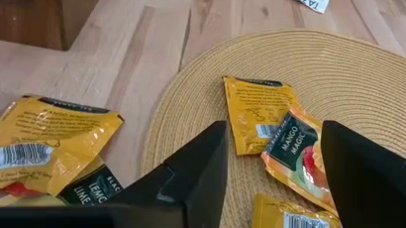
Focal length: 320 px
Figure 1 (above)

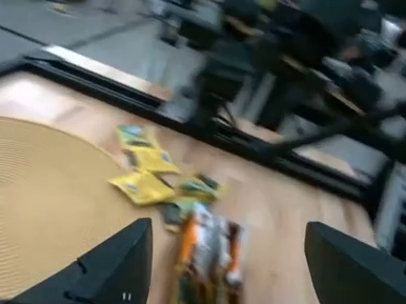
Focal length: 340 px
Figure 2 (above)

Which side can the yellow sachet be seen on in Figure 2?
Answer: Left.
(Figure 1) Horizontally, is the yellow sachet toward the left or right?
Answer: Left.
